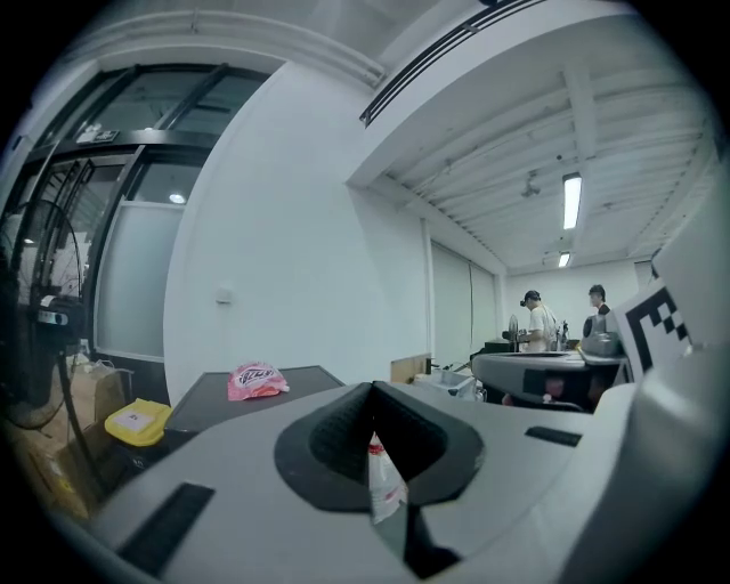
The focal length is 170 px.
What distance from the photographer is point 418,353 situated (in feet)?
5.835

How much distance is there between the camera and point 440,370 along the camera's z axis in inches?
68.21

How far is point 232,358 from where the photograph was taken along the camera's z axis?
862 millimetres

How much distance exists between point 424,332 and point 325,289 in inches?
48.53

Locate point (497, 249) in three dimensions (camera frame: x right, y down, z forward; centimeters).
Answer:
(281.6, -95.6, 311.6)

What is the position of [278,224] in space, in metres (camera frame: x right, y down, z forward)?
(-0.620, -0.494, 1.097)

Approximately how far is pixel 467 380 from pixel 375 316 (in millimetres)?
1067

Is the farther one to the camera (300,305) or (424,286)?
(424,286)

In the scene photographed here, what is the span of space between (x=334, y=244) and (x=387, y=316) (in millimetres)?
787

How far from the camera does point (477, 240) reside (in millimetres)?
2912

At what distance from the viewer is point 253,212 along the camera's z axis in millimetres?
998

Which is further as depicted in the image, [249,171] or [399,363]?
[399,363]

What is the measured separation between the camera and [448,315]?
2.492 m

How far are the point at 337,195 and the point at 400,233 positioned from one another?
78.1 cm

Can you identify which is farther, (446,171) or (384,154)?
(446,171)

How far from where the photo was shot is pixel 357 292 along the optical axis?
1.415m

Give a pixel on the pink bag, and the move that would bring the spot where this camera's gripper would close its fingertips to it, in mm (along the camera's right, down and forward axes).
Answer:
[254, 381], offset (-414, 268, 415)

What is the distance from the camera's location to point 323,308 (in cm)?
123.9
